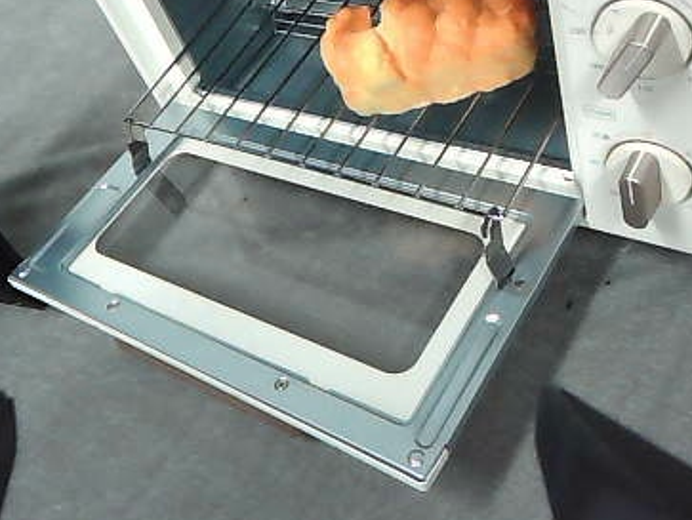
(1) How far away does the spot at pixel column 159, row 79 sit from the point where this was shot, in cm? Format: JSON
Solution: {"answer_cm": 54.7}
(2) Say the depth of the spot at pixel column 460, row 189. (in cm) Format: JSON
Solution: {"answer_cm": 46.7}
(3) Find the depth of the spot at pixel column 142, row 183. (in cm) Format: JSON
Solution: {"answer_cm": 57.0}
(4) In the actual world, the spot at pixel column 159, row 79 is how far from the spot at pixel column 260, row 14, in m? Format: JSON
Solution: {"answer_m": 0.095}
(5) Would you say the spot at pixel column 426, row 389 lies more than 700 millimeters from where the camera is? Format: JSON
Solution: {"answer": false}
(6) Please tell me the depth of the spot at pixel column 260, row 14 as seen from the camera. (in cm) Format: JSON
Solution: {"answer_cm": 59.3}
